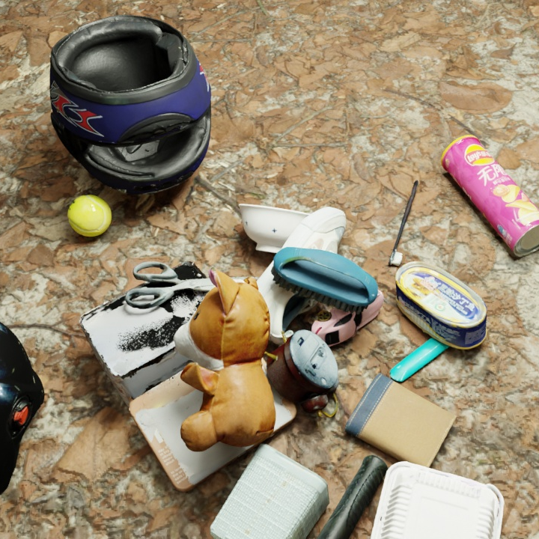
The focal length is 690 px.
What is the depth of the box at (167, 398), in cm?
88.4
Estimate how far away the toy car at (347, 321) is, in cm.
94.0
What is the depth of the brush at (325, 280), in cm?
88.7
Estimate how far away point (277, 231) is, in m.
0.994
